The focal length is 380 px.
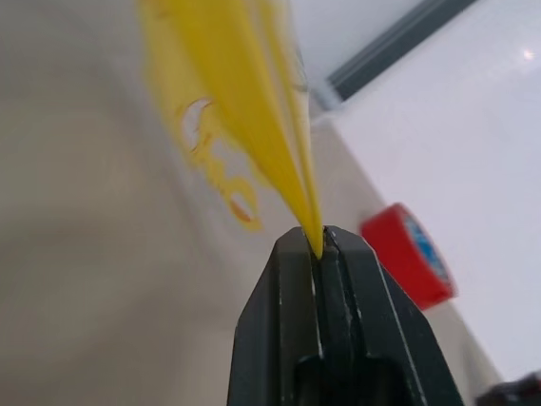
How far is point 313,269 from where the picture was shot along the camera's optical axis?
7.1 cm

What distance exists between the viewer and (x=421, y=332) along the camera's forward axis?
0.063 meters

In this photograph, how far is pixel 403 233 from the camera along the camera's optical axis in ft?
1.243

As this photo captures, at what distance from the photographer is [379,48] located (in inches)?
28.35

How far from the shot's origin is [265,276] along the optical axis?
0.073m

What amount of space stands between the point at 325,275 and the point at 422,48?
752mm

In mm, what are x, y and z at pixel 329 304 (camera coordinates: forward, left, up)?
(65, -10, -18)

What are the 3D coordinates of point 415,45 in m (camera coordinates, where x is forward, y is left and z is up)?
(0.693, -0.272, 0.298)

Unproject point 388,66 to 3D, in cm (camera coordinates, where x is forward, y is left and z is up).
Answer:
(71.7, -22.9, 26.6)

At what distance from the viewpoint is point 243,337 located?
0.064 metres

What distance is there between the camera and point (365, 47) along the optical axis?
2.402 feet

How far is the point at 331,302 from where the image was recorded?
6.5 centimetres

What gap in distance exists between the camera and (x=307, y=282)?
0.067m
